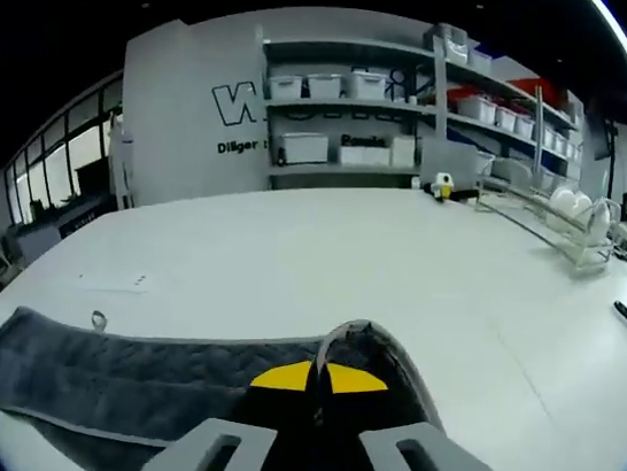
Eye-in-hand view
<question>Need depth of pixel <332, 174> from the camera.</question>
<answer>about 245.5 centimetres</answer>
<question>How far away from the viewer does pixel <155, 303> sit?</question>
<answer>about 27.2 centimetres</answer>
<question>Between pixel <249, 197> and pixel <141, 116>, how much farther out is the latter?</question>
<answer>about 112.6 centimetres</answer>
